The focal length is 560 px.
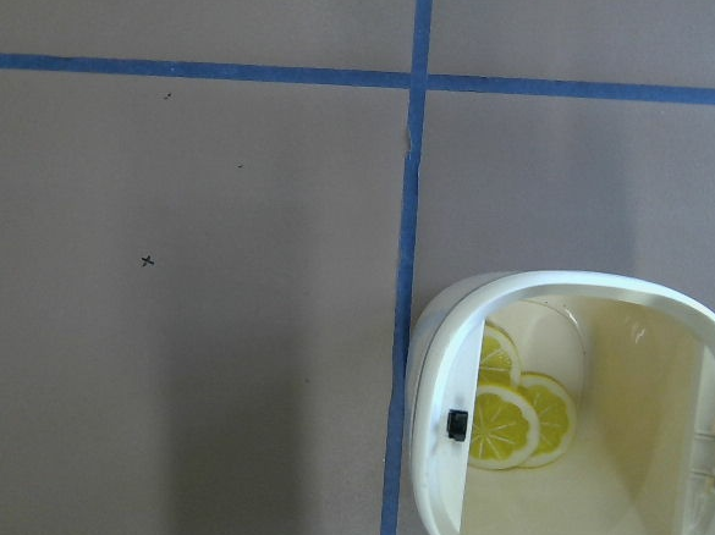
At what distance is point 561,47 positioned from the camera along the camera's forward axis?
1.173 feet

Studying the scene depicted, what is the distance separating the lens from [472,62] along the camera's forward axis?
35.9 centimetres

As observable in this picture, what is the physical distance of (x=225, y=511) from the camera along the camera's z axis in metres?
0.369

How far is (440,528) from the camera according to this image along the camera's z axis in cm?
22.9

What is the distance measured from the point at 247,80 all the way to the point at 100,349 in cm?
20.0

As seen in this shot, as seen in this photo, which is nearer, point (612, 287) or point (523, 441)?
point (612, 287)

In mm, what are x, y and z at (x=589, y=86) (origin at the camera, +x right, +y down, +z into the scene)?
(147, -115, 358)

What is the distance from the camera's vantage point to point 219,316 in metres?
0.366

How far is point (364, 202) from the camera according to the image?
1.189 feet

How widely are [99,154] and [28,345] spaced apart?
5.26 inches

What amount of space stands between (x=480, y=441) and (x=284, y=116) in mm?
240

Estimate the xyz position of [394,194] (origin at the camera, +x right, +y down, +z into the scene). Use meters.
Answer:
(0.023, -0.047, 0.362)

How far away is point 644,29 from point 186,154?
0.302m

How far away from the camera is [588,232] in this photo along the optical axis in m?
0.360

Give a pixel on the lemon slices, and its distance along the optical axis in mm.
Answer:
(506, 419), 351 mm

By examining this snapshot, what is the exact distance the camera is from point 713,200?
0.359m

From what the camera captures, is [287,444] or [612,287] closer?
[612,287]
